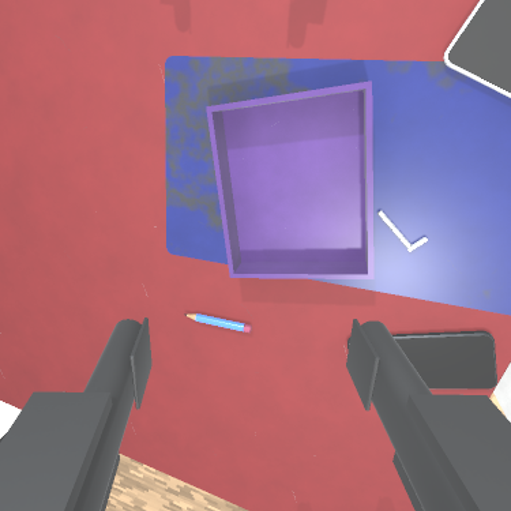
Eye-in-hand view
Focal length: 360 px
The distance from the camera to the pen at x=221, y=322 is 48.9 centimetres.
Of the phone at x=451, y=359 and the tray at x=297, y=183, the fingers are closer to the tray.
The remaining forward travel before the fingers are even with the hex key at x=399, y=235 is 24.0 centimetres.
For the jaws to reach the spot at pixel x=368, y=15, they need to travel 12.4 centimetres to the right, 16.5 centimetres up and 26.7 centimetres forward.
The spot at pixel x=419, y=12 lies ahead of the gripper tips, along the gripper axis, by 25.4 centimetres.
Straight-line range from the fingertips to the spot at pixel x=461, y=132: 32.6 centimetres.
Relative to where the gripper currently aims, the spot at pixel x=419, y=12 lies 16.5 centimetres to the right and 16.5 centimetres up.
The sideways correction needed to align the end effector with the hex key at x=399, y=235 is 17.9 centimetres to the right.
